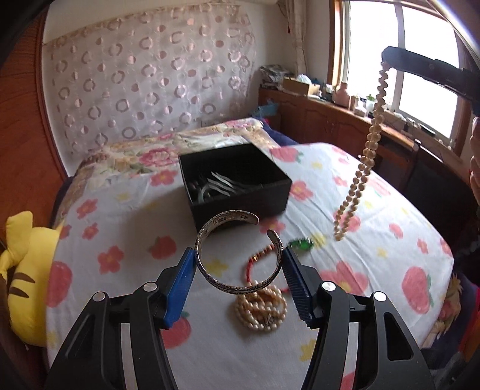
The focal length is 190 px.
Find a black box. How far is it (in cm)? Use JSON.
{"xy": [244, 163], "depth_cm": 31.5}
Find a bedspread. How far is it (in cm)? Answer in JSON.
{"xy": [129, 229], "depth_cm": 23.0}
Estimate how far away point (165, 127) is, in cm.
178.2
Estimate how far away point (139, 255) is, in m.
0.20
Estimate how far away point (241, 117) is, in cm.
206.6
